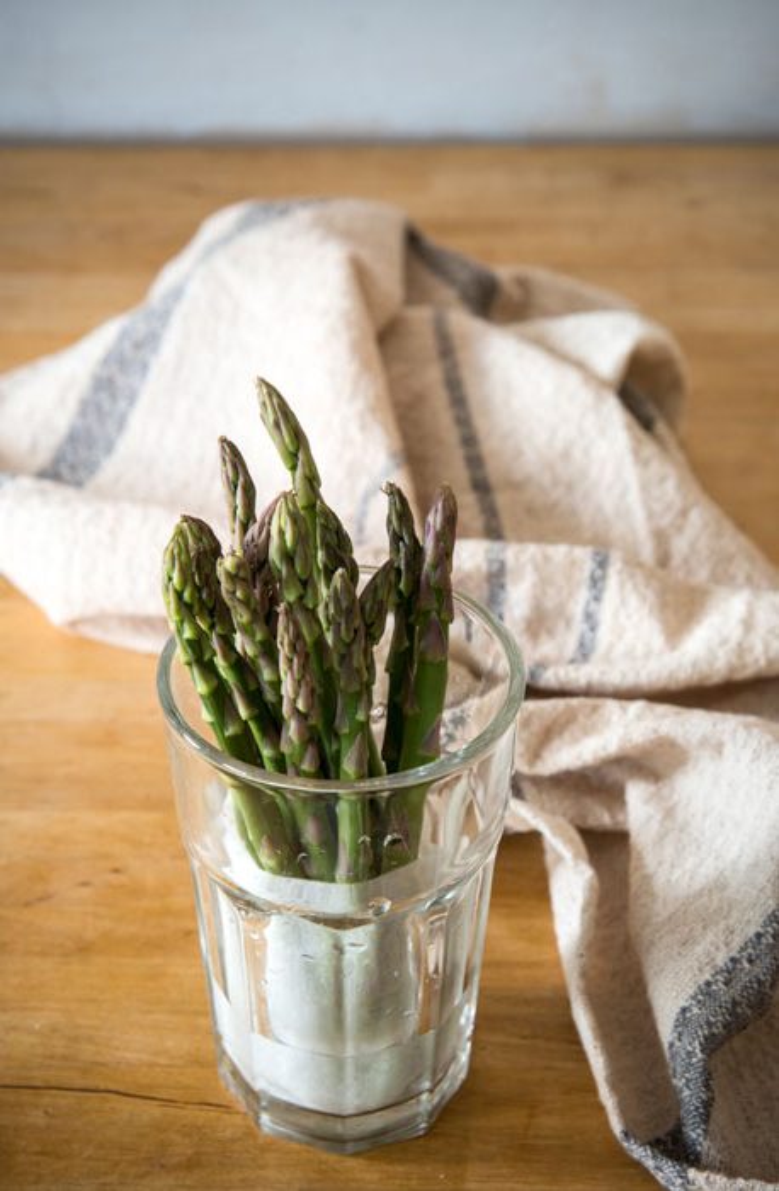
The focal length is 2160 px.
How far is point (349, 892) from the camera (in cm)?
52.5
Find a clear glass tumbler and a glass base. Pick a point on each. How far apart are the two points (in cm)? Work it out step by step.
Clear glass tumbler: pixel (352, 948), depth ≈ 53.3 cm
Glass base: pixel (342, 1125), depth ≈ 56.0 cm
Offset across the image ≈ 5.0 cm
Depth offset = 56.0 - 53.3 = 2.7 cm
Total distance = √(offset across the image² + depth offset²) = √(5.0² + 2.7²) = 5.7 cm
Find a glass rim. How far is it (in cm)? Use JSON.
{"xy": [378, 781], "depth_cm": 49.7}
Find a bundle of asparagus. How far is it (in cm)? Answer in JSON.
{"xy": [313, 659], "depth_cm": 51.6}
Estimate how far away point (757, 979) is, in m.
0.57
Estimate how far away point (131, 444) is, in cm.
80.0
